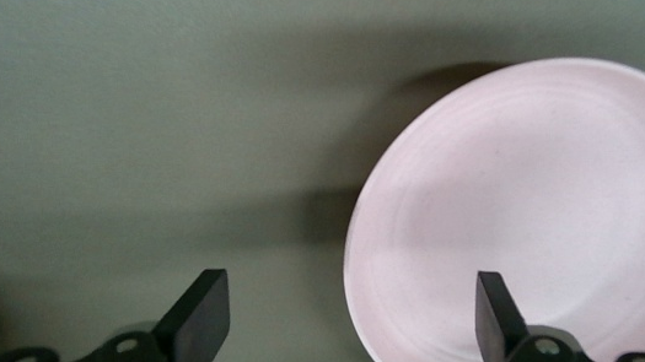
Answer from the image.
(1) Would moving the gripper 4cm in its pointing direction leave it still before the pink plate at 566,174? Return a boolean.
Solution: true
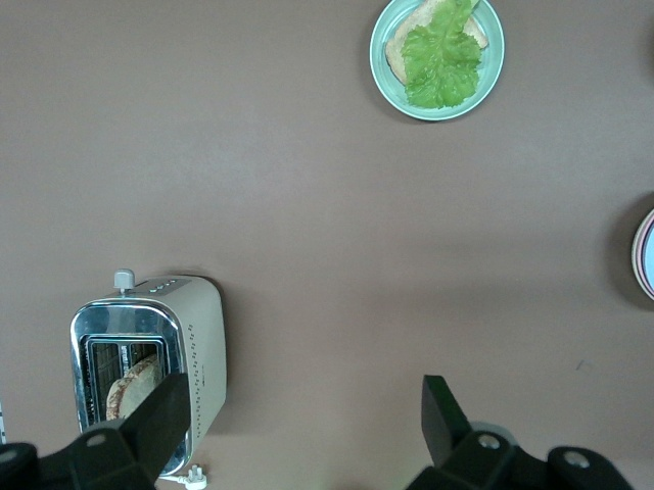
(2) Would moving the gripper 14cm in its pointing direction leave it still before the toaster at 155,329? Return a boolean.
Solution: true
